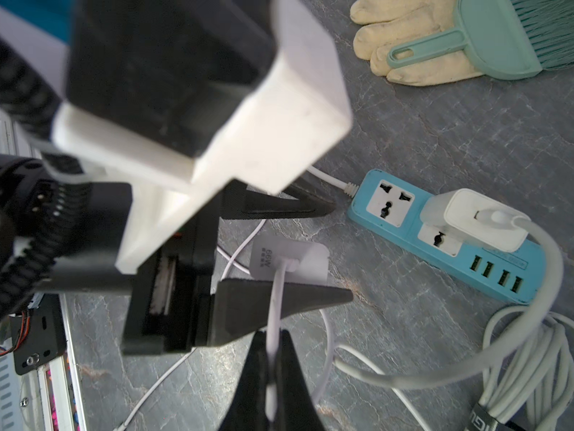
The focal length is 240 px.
> At what distance from the camera does the blue power strip at pixel (401,233) appear?
~9.1 inches
> So how far away from us is pixel (431,392) in this picture?
~9.1 inches
> What's the camera depth reading for pixel (531,407)?
~8.5 inches
> Estimate the distance from the camera to pixel (472,355).
~9.1 inches
> Does pixel (413,348) lie farther from the camera than pixel (397,110)? Answer yes or no.
no
> Pixel (549,326) is how far from the camera?
~9.1 inches
> What is the distance between pixel (549,326) and the blue power strip at pixel (401,233), measured point to point?
~5.6 inches
> From this vantage point, how far off is pixel (371,337)?
~9.7 inches
